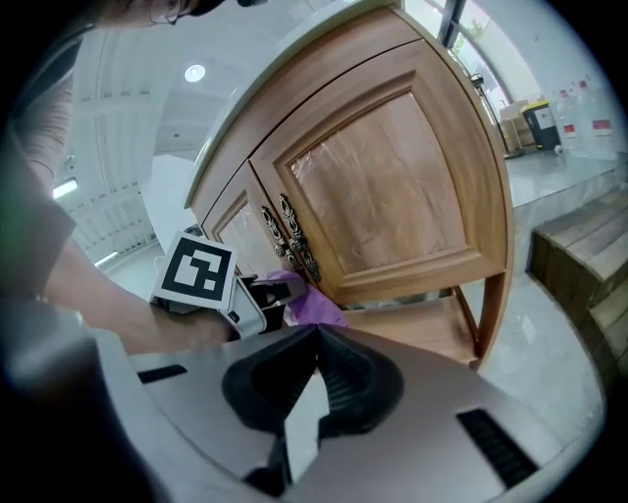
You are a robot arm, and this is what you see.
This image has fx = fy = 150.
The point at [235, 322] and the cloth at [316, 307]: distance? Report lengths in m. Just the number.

0.136

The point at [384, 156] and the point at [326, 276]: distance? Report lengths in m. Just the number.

0.183

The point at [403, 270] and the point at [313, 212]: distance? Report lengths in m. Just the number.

0.144

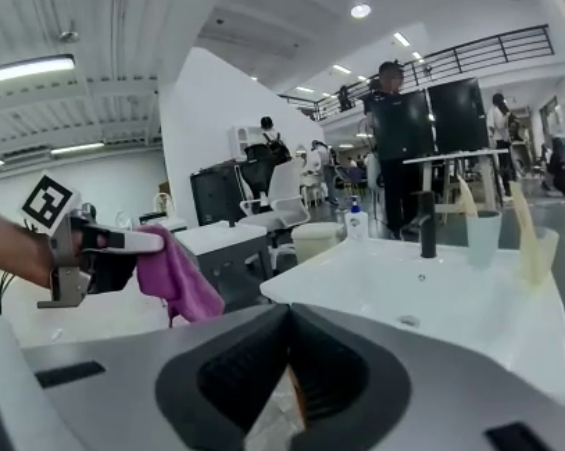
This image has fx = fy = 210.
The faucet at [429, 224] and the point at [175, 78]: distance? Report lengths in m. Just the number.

3.235

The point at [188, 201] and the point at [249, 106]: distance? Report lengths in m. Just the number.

2.536

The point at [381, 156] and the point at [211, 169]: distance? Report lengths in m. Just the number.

1.819

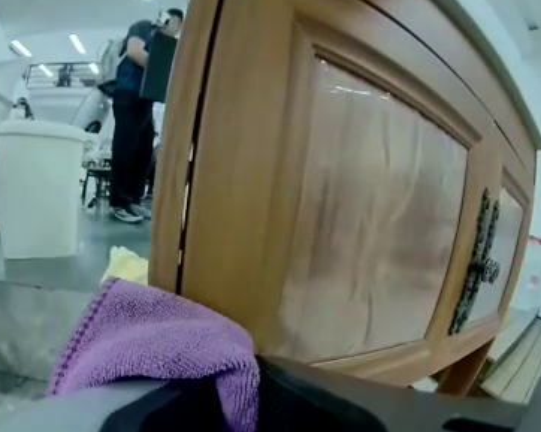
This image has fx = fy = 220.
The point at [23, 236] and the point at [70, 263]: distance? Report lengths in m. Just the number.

0.167

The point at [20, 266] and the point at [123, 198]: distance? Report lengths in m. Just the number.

1.110

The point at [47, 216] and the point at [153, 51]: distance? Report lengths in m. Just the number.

1.202

